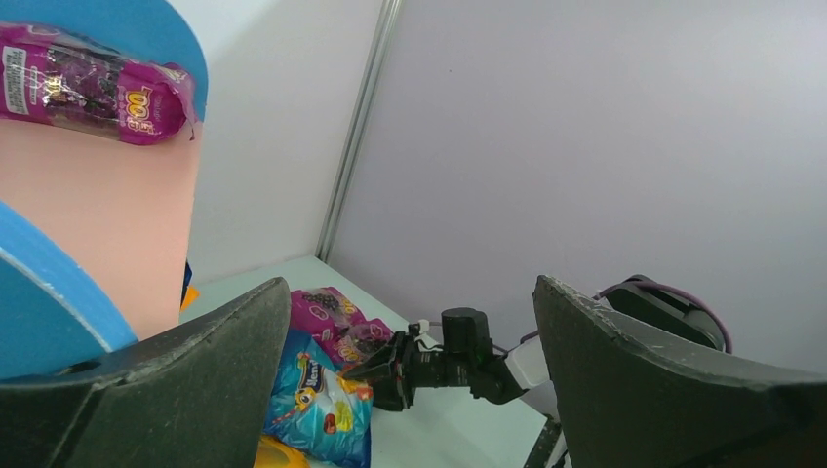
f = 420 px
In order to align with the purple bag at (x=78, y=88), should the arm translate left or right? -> The answer is left.
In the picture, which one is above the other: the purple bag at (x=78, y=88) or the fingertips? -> The purple bag at (x=78, y=88) appears above the fingertips in the picture.
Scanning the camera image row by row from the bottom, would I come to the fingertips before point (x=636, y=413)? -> No.
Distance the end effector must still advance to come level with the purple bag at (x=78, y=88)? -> 23.9cm or so.
